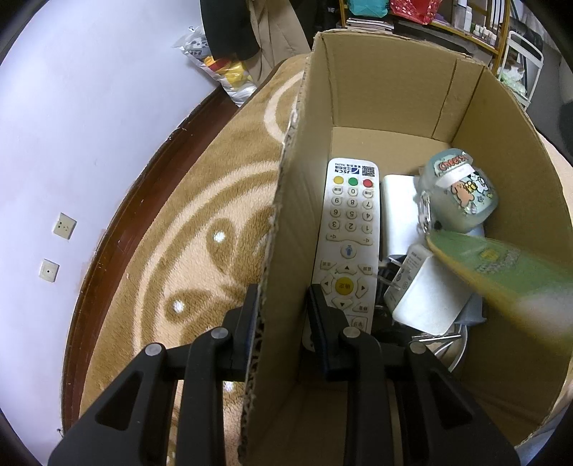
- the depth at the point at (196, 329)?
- About 17.0 centimetres.
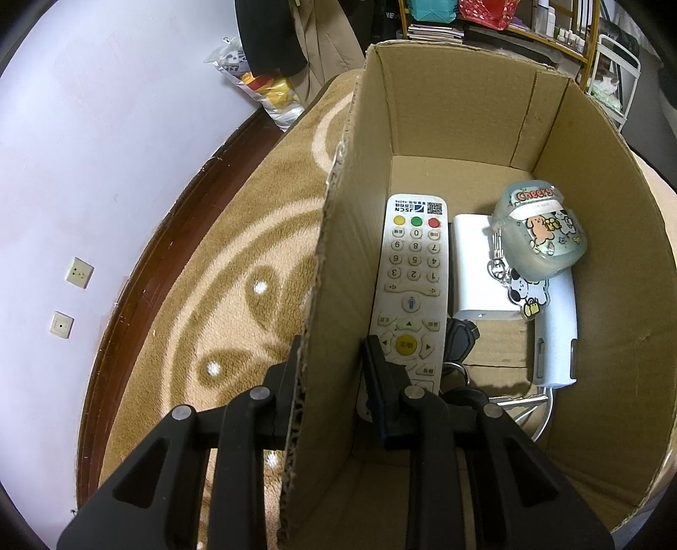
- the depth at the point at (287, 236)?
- About 21.7 centimetres.
